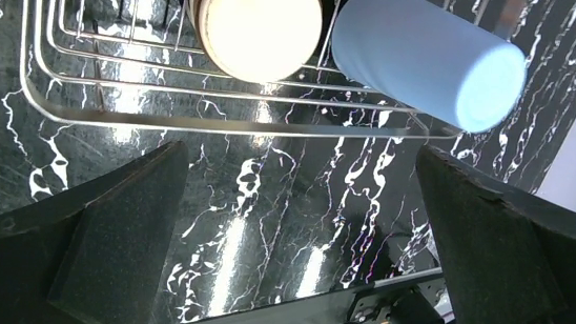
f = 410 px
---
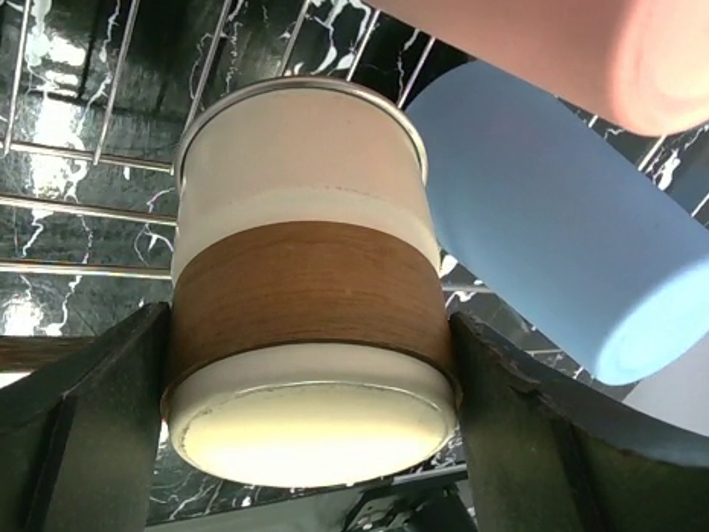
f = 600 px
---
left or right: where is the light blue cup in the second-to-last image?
right

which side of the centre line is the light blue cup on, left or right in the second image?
right

